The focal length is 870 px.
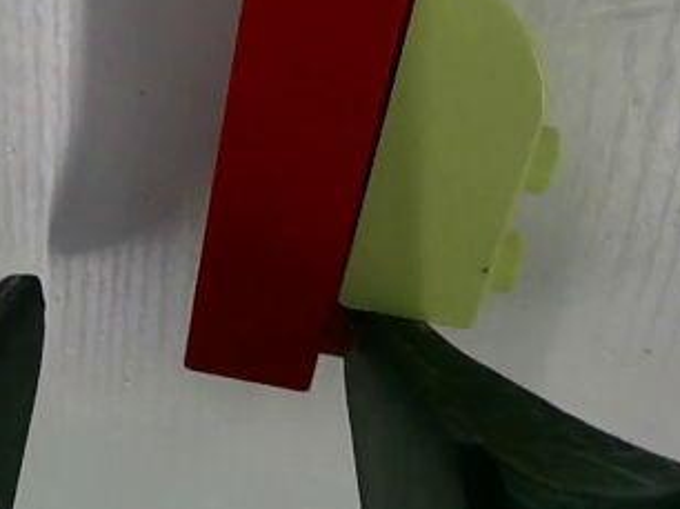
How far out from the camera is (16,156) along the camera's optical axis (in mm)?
144

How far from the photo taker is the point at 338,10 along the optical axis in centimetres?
10.0

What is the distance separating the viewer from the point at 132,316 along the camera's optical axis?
0.160 m

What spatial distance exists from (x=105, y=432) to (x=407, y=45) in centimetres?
10.8

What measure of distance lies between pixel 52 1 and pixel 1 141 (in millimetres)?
27

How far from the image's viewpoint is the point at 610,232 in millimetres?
152

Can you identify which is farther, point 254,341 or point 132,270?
point 132,270

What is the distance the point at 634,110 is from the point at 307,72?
0.062 m

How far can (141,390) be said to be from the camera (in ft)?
0.552

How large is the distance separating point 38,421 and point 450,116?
111mm

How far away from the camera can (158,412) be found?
17.1cm

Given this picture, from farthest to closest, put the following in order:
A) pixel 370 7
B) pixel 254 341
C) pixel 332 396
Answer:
pixel 332 396 → pixel 254 341 → pixel 370 7

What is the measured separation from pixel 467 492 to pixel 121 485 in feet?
0.398

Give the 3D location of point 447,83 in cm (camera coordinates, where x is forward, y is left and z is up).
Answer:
(10.5, -1.3, 2.0)

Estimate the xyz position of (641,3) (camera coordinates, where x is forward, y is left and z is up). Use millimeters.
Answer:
(133, -44, 37)

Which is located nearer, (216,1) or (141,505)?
(216,1)

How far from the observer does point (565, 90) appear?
0.458 ft

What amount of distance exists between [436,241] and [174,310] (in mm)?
62

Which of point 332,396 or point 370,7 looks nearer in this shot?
point 370,7

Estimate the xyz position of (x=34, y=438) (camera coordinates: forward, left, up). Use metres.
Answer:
(0.175, 0.063, -0.038)

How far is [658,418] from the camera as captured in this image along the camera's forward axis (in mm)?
171

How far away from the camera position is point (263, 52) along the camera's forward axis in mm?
103

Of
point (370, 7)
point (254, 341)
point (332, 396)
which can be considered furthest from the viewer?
point (332, 396)
